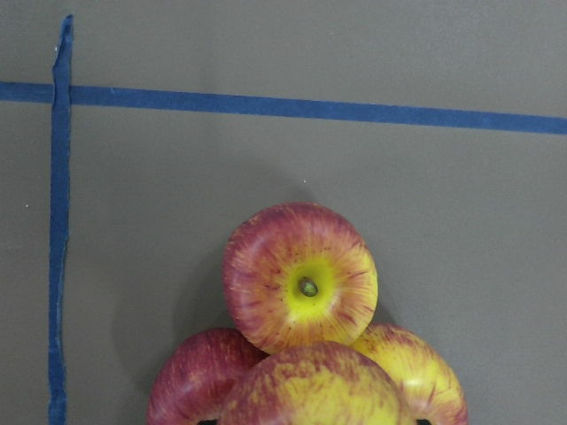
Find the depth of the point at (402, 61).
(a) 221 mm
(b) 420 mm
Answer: a
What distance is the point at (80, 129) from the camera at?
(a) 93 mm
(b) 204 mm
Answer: b
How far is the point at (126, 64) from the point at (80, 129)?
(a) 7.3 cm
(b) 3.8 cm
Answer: b
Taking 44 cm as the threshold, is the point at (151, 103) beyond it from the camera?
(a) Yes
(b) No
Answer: b
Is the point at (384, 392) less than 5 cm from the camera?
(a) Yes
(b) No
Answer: b
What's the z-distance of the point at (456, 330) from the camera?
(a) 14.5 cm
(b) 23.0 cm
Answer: b
